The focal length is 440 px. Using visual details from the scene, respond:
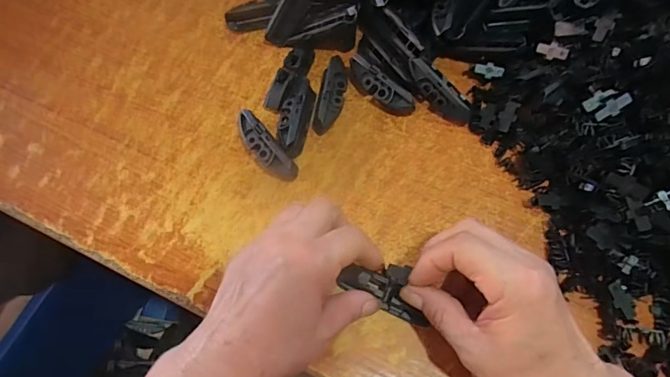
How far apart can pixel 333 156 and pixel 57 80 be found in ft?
0.853

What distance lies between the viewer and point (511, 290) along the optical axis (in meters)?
0.240

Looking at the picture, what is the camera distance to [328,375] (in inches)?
11.95

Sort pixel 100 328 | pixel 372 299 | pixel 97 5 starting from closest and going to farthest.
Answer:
pixel 372 299 < pixel 97 5 < pixel 100 328

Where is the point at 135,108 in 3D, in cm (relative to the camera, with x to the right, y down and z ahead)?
(-17.6, -7.0, 38.9)

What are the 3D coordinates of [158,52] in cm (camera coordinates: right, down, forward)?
(-16.6, -12.8, 41.4)

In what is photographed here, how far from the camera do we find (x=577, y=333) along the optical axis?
249 mm

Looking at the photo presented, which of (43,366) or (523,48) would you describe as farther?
(43,366)

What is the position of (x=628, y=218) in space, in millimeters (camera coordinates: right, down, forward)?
(211, 22, 316)

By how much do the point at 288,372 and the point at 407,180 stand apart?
18.4 cm

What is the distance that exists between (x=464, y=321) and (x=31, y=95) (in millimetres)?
403

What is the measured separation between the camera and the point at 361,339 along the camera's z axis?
12.32 inches

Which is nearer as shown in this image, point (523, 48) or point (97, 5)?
point (523, 48)

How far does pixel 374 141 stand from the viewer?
1.246 feet

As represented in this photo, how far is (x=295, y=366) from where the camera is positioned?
24.5 cm

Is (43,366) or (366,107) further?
(43,366)

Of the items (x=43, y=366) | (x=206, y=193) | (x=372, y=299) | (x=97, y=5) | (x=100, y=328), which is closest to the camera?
(x=372, y=299)

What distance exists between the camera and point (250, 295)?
9.93 inches

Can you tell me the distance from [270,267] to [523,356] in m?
0.148

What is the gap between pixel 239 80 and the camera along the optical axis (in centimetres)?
40.3

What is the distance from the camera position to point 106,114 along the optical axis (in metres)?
0.384

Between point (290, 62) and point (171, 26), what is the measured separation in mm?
131

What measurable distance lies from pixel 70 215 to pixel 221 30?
8.47 inches
